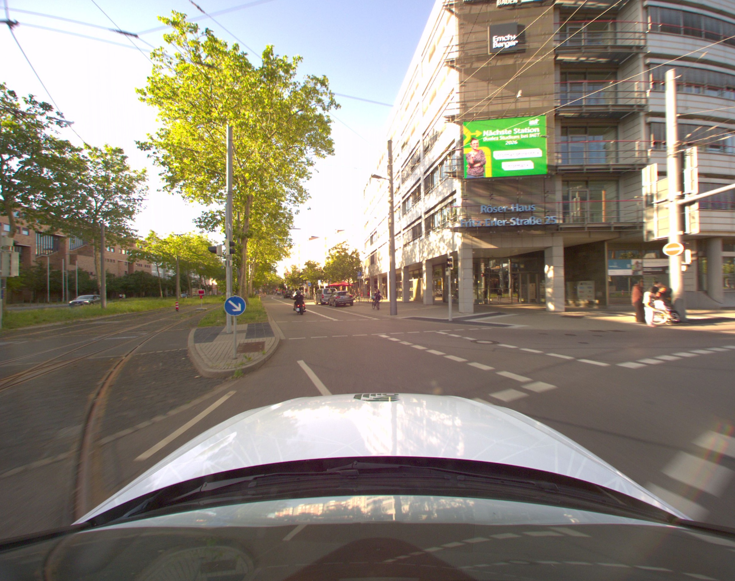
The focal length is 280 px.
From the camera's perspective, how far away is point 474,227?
1547cm

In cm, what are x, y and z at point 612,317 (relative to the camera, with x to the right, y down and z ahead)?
(1074, 125, 1232)

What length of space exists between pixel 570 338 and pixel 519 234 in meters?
10.7

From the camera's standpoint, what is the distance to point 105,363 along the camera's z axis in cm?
555

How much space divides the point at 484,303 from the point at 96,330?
20.6 meters

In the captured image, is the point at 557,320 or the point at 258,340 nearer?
the point at 258,340

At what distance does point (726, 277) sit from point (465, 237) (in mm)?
17473

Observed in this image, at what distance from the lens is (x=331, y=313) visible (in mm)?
15204

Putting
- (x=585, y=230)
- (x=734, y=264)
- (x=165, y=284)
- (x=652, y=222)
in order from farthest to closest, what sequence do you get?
(x=165, y=284), (x=734, y=264), (x=585, y=230), (x=652, y=222)

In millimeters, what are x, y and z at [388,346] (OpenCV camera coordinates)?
(376, 1313, 6359)

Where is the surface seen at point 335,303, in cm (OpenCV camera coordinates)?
(-360, 137, 2636)

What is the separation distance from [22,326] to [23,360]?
10607mm

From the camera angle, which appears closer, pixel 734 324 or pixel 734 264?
pixel 734 324

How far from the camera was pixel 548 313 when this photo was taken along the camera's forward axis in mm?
13939

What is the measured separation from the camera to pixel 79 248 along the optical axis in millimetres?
78019

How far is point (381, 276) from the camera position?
4025cm

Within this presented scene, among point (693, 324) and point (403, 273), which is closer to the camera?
point (693, 324)

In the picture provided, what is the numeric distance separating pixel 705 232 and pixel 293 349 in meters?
25.0

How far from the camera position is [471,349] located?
19.5 ft

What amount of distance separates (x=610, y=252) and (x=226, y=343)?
21.9 m

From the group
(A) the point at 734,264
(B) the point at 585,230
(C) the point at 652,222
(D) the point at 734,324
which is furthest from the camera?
(A) the point at 734,264

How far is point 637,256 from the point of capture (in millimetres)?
17633

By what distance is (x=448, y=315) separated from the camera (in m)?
14.1
